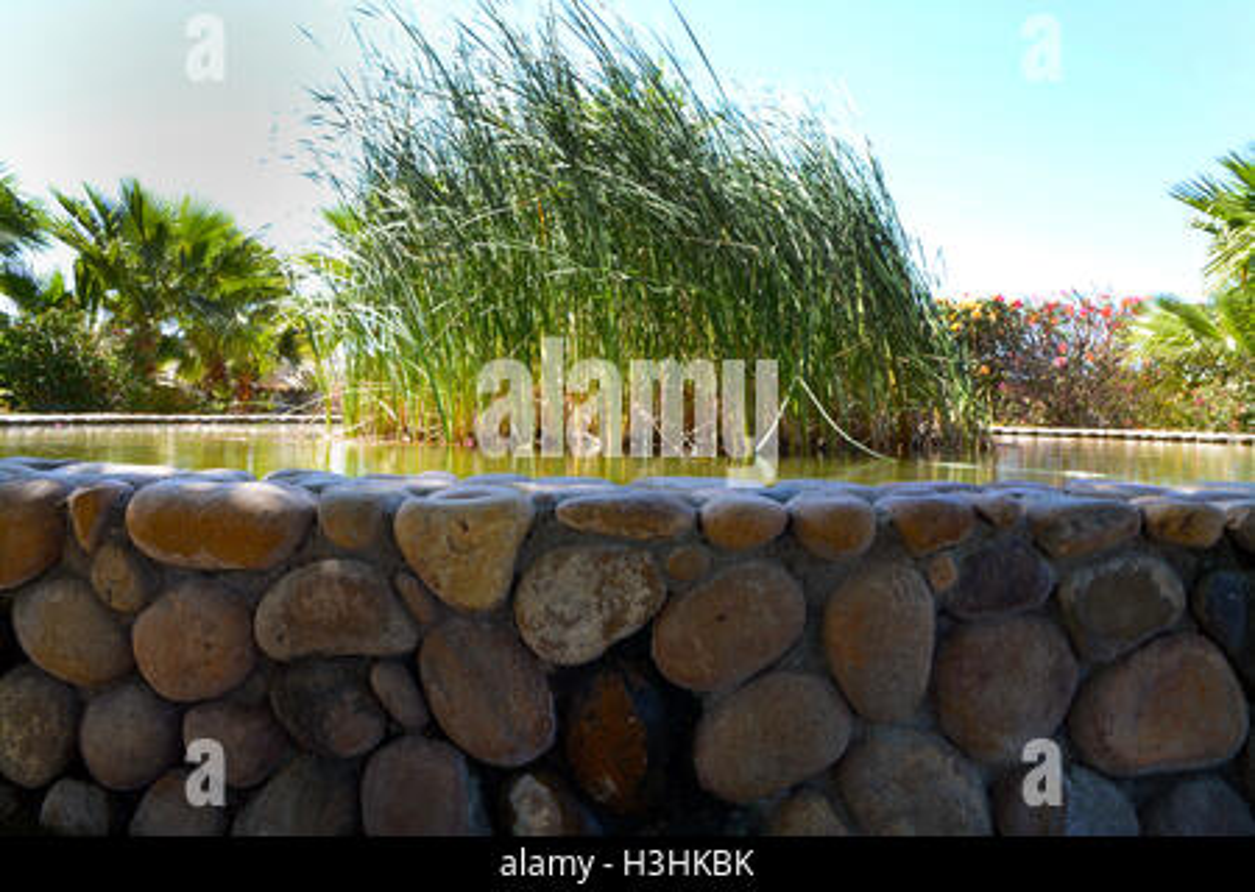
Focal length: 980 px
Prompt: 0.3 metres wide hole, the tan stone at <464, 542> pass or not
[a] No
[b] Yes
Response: b

